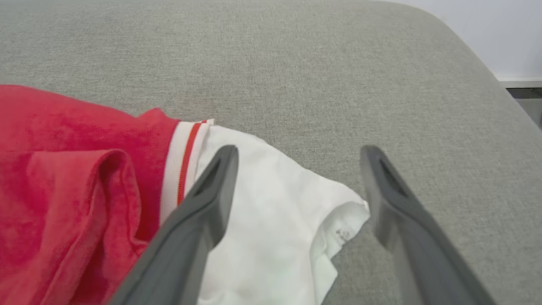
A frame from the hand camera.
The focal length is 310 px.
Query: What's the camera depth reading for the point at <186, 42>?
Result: approx. 0.29 metres
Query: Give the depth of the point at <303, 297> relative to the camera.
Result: approx. 0.15 metres
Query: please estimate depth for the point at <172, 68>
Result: approx. 0.27 metres
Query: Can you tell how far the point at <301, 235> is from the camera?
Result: approx. 0.17 metres
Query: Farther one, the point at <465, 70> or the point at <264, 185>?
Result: the point at <465, 70>
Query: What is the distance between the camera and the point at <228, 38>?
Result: approx. 0.30 metres
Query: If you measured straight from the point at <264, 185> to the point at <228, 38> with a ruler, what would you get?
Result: approx. 0.18 metres
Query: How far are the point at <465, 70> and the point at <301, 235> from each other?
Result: approx. 0.27 metres
